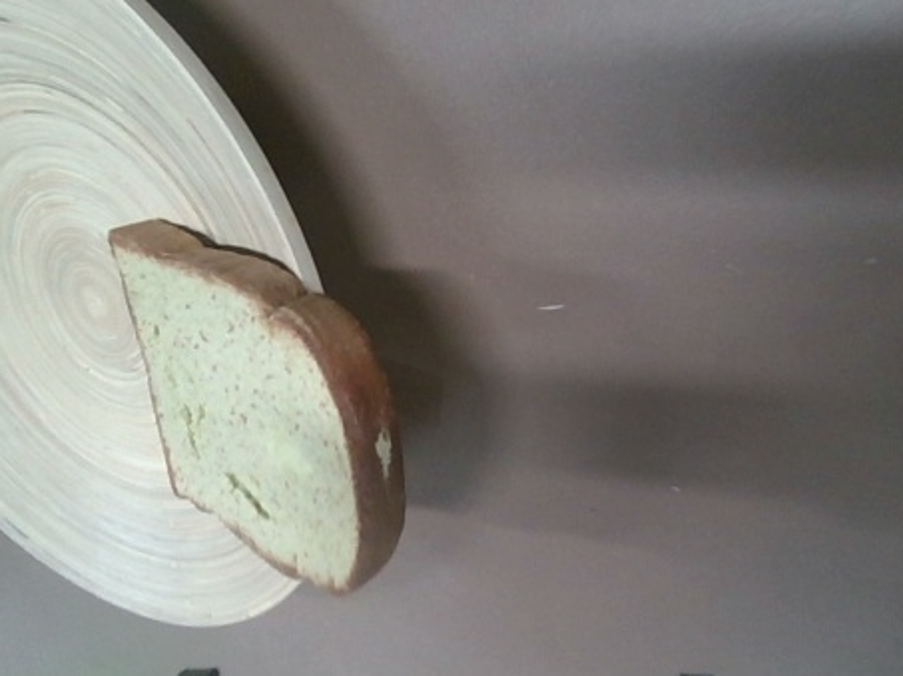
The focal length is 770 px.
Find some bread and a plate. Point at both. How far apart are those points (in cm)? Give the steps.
Bread: at (274, 409), depth: about 24.4 cm
Plate: at (38, 110), depth: about 29.5 cm
Offset across the image: about 15.8 cm
Depth offset = 29.5 - 24.4 = 5.1 cm
Straight-line distance = sqrt(offset across the image^2 + depth offset^2) = sqrt(15.8^2 + 5.1^2) = 16.6 cm
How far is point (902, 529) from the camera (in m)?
0.243
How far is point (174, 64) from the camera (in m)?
0.226
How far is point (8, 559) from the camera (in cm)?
50.3
